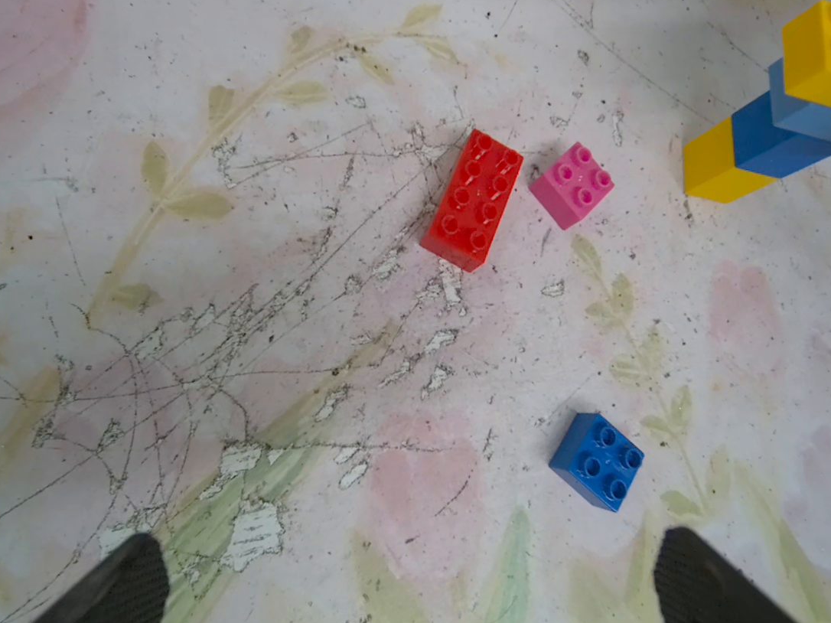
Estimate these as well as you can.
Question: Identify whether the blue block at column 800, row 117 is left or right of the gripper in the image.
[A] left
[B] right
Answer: B

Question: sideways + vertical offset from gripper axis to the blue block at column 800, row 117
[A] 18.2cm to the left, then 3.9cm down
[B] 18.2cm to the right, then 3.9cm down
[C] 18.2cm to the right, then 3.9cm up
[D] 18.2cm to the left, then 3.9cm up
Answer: C

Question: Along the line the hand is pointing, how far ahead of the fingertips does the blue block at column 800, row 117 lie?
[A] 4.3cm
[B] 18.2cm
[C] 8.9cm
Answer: B

